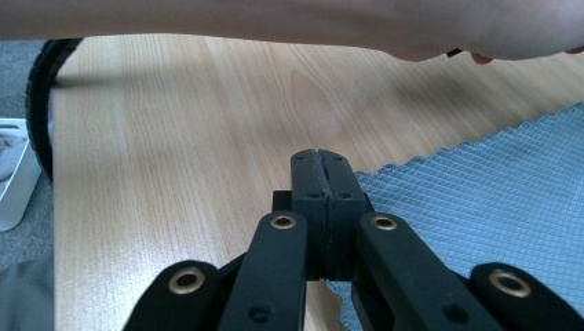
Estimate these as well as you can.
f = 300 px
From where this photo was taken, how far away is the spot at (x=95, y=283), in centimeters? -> Approximately 12.3cm
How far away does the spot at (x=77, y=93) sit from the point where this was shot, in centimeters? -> Approximately 17.3cm
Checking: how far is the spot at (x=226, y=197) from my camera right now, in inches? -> Approximately 5.8in
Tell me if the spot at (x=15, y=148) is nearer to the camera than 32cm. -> No
